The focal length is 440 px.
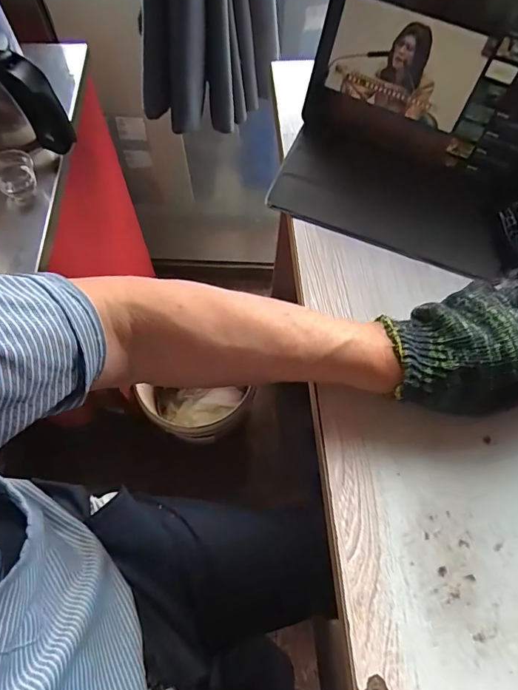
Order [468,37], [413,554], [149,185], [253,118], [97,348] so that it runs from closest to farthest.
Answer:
[97,348], [413,554], [468,37], [253,118], [149,185]

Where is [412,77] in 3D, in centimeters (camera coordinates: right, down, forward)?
(15.2, -26.6, 44.4)

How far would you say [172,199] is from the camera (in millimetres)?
1298

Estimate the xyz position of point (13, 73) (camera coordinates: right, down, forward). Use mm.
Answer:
(-252, -277, 446)

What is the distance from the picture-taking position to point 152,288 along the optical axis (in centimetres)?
32.4

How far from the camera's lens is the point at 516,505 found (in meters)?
0.351

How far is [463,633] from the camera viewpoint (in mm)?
310

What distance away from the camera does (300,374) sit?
1.169 ft

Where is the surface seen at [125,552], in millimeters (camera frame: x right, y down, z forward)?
(-139, 215, 443)

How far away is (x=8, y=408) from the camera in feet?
0.851

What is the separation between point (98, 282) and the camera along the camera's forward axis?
315 mm

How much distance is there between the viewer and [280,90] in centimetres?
58.6

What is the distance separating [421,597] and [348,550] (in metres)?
0.059

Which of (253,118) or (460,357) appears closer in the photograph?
(460,357)

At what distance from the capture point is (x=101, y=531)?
0.435 m

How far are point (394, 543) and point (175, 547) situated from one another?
25.3 centimetres

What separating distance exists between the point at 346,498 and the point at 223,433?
797mm

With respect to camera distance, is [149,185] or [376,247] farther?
[149,185]

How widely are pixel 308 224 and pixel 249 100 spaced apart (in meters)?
0.340

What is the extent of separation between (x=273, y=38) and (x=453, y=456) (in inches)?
23.75

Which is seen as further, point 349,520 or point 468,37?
point 468,37

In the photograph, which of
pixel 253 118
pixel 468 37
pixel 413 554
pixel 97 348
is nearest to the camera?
pixel 97 348

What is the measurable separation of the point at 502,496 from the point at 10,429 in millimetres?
368
